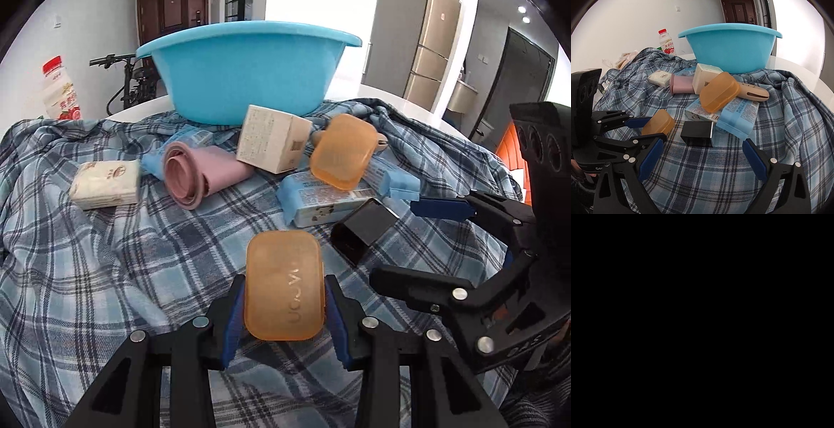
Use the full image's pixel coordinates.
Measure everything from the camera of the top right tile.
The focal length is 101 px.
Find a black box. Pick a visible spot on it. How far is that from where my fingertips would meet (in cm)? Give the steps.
Where the fingertips would meet: at (702, 138), depth ~ 12.9 cm
Black box: at (697, 131), depth ~ 12.6 cm
Forward = object depth - fingertip depth = 12.6 - 12.9 = -0.3 cm
Right of the fingertips ~ -0.6 cm
Down from the fingertips ~ -1.0 cm
Straight-line distance = sqrt(forward**2 + right**2 + down**2) = sqrt((-0.3)**2 + (-0.6)**2 + (-1.0)**2) = 1.2 cm
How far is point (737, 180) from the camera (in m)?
0.097
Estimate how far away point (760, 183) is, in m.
0.084
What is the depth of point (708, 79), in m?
0.174
